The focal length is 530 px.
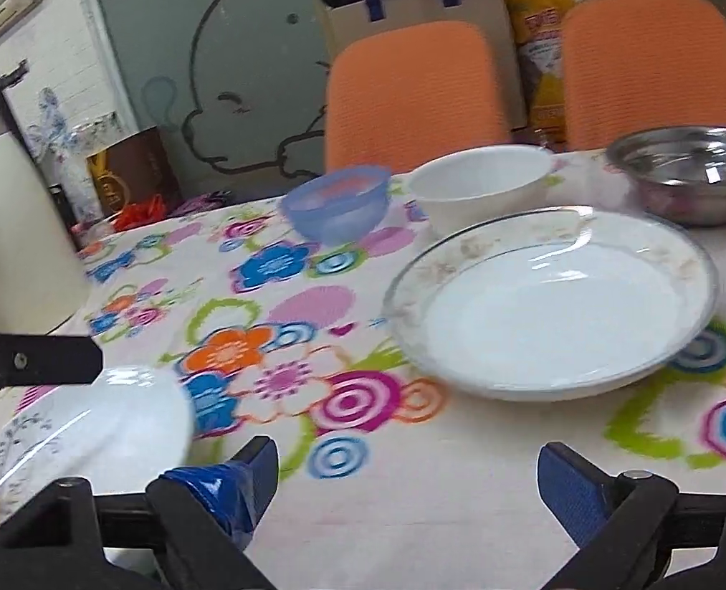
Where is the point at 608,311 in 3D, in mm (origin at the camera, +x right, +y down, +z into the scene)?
(131, 8, 266)

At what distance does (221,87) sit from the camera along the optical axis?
62.05 inches

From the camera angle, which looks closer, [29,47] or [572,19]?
[572,19]

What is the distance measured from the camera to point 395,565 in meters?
0.176

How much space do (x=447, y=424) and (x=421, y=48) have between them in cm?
82.3

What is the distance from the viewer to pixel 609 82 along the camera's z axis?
795 mm

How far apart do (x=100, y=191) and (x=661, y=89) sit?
1.669 meters

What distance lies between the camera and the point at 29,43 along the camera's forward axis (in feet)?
5.541

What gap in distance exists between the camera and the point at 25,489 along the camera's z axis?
25.2 centimetres

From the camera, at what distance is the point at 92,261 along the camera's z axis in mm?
647

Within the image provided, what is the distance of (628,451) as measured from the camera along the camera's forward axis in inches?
7.30

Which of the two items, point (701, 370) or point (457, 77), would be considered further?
point (457, 77)

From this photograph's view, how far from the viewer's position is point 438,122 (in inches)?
35.29

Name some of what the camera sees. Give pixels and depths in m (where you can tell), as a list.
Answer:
- white bowl [486, 186]
- gold-rimmed deep plate [550, 307]: 0.284 m
- blue plastic bowl [335, 203]
- steel bowl [697, 171]

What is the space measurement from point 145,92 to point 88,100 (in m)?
0.307

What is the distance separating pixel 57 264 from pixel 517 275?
445mm

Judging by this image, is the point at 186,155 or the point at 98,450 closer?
the point at 98,450

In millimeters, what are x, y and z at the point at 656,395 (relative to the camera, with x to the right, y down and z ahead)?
(127, 43, 205)
